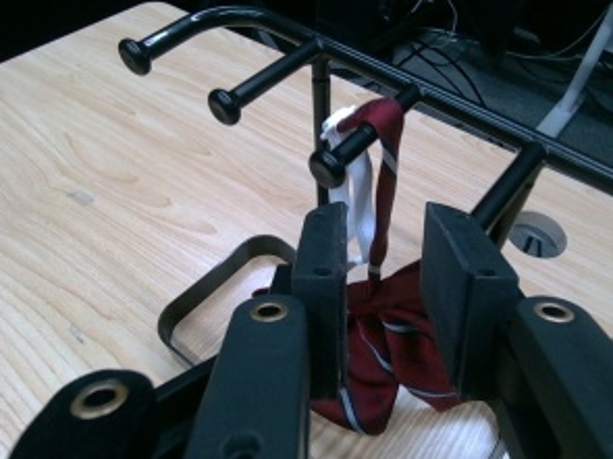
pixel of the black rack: (483, 121)
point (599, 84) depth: 157.7 cm
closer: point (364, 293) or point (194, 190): point (364, 293)
